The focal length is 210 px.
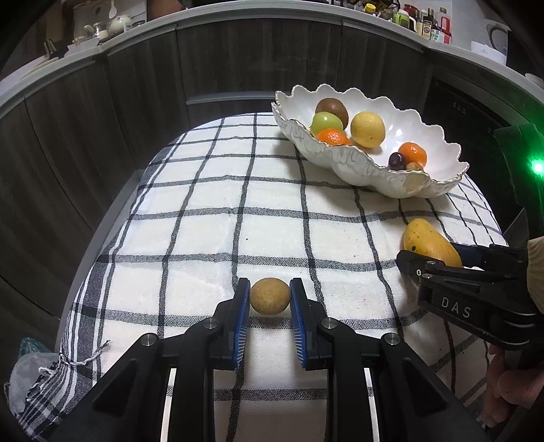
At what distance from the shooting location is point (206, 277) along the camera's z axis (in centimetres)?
15.1

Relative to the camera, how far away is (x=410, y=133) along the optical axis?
0.279 m

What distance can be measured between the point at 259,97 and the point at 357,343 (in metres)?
0.829

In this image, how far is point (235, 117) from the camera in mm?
359

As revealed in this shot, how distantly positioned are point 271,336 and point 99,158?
3.177ft

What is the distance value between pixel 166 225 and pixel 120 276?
0.067 metres

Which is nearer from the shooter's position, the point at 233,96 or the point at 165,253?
the point at 165,253

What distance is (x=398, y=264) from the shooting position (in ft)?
0.513

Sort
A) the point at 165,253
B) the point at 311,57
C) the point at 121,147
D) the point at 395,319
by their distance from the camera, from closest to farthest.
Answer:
1. the point at 395,319
2. the point at 165,253
3. the point at 311,57
4. the point at 121,147

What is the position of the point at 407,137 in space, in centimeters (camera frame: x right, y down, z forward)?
(24.4, -16.6, 28.3)

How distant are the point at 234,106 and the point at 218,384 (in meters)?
0.853

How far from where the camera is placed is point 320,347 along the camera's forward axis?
0.212 ft

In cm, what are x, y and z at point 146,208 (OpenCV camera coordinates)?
(-13.5, -2.5, 19.9)

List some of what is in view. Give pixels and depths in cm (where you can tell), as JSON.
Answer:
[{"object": "crumpled bag", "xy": [24, 370]}, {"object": "checked cloth", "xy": [211, 217], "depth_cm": 19.1}, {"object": "small round tan fruit", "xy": [270, 295], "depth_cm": 10.3}]

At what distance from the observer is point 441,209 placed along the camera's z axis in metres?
0.209

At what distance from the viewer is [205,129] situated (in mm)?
327

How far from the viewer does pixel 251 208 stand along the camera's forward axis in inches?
7.86

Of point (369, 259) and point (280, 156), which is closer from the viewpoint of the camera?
point (369, 259)
